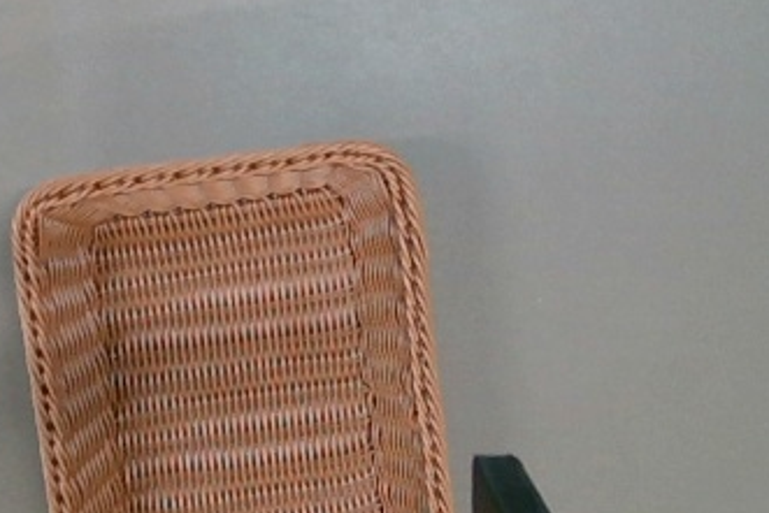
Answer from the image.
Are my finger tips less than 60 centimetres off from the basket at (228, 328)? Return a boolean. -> true
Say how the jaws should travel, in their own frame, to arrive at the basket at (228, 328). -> 1.1 centimetres to the left, 11.0 centimetres down, 42.4 centimetres forward
